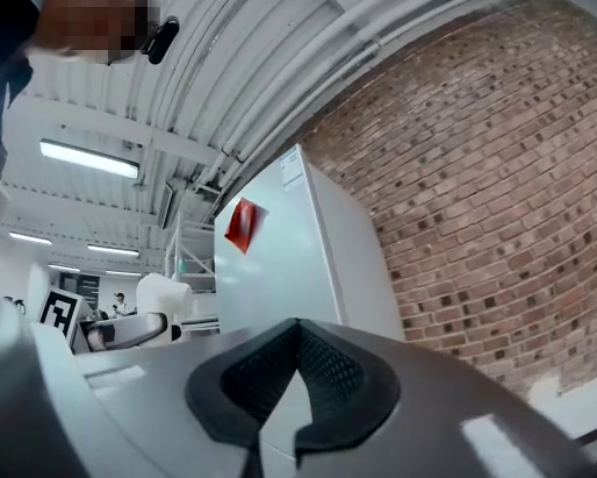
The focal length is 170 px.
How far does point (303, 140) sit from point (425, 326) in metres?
1.51

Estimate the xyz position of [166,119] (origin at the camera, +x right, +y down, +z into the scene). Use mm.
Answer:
(-1331, -1186, 1298)

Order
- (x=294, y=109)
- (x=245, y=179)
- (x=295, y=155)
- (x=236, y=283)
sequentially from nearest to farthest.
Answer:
(x=295, y=155) < (x=236, y=283) < (x=294, y=109) < (x=245, y=179)

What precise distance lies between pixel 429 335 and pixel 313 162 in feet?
4.19

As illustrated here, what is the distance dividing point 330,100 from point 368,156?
0.71 meters

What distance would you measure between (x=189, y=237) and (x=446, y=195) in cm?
201.9

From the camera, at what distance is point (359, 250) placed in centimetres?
52.9

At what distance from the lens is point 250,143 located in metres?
1.44

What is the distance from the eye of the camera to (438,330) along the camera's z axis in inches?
23.06

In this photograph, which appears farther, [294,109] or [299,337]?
[294,109]

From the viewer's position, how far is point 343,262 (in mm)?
412

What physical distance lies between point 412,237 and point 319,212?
1.923 feet

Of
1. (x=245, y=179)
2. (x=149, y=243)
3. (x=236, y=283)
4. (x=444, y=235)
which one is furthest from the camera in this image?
(x=149, y=243)

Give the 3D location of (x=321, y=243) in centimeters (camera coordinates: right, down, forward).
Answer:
(4.7, 1.0, 35.7)

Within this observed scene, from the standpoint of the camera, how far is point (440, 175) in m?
0.65

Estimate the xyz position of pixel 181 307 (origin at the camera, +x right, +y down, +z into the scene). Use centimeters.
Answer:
(-17.1, 10.1, 22.1)

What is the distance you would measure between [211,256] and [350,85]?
245.1 cm

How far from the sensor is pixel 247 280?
496mm

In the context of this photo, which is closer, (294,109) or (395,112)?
(395,112)

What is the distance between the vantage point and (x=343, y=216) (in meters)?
0.52

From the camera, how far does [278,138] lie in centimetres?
153.2

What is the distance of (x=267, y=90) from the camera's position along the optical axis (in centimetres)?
104.5

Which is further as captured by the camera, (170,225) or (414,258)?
(170,225)
